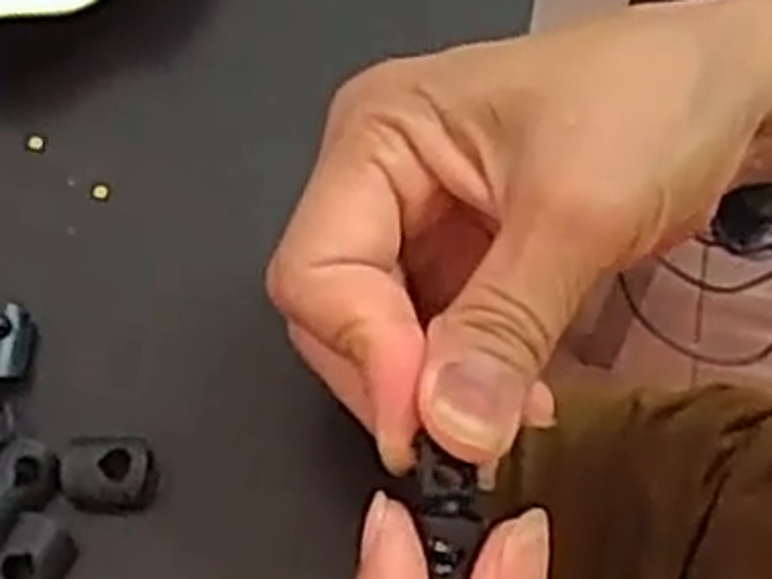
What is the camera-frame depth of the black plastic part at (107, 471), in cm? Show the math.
Edges: (57, 476), (157, 476)
Physical size across the line of sight ~ 2.4 cm
Size in the image = 157 - 57 = 100 px
Focal length ~ 1320 px
Depth = focal length * physical size / size in the image = 1320 * 2.4 / 100 = 31.7 cm
